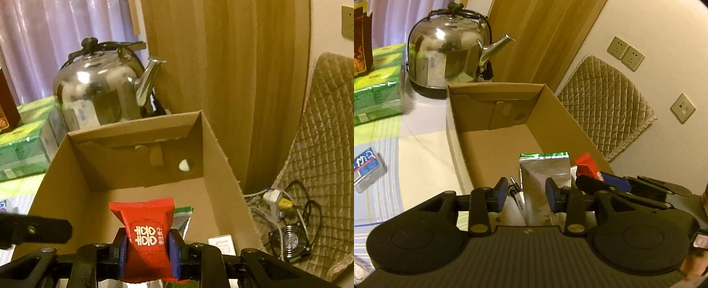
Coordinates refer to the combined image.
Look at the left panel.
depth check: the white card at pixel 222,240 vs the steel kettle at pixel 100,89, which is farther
The steel kettle.
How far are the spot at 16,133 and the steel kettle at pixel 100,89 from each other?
8.7 inches.
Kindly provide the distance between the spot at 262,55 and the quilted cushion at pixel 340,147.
13.1 inches.
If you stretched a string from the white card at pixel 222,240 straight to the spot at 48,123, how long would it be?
18.0 inches.
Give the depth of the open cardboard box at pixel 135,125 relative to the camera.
13.8 inches.
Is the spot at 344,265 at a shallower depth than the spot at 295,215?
Yes.
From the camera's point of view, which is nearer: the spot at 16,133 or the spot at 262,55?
The spot at 16,133.
